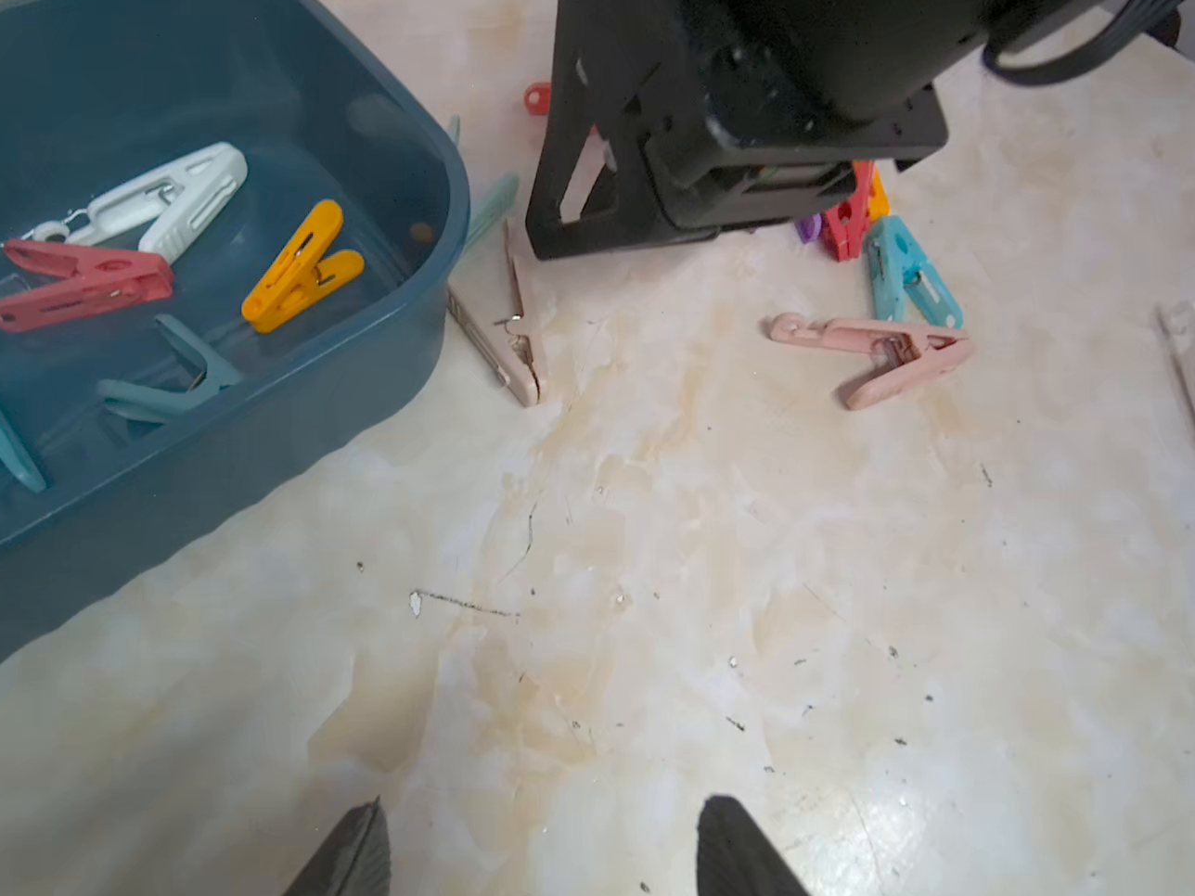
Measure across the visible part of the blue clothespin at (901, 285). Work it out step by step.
Actual size ~ 2.9 cm
Edges: (875, 303), (932, 266)
Size in pixels = sqrt((932 - 875)**2 + (303 - 266)**2) = 68 px
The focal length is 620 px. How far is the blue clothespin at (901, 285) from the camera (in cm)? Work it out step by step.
Depth = focal length * actual size / size in pixels = 620 * 2.9 / 68 = 26.4 cm
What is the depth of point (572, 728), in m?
0.185
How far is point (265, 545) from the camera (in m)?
0.198
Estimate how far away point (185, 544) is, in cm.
19.4
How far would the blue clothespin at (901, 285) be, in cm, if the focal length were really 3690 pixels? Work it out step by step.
Depth = focal length * actual size / size in pixels = 3690 * 2.9 / 68 = 157.4 cm
